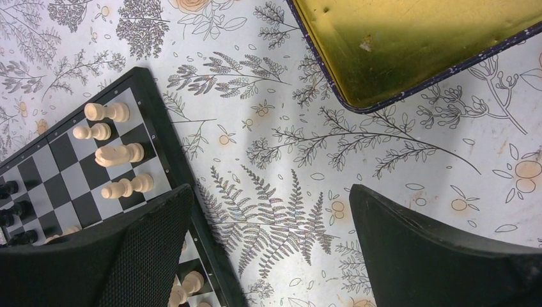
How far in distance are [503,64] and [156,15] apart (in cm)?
26.0

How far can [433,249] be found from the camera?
0.073 meters

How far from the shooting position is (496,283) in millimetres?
53

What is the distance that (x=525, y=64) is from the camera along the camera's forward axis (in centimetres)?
15.8

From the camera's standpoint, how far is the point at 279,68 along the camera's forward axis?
0.683ft

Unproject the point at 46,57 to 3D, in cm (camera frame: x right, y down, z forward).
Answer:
(-24.3, -10.6, 29.2)

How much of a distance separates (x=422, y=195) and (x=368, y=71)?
3.60 inches

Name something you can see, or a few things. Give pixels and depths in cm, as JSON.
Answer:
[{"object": "floral-patterned bench", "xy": [383, 148], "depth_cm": 19.1}, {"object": "shiny gold rectangular tin", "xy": [409, 45], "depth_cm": 17.4}]

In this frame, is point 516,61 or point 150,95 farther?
point 150,95

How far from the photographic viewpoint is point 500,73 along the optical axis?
6.41 inches

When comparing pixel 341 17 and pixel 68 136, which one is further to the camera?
pixel 68 136

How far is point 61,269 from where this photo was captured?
57 mm

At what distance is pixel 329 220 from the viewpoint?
8.31 inches

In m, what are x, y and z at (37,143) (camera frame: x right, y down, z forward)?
(-0.252, -0.014, 0.291)

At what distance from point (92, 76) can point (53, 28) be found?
0.071m

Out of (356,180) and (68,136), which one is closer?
(356,180)

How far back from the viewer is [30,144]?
0.965 ft

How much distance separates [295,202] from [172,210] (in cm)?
11.7
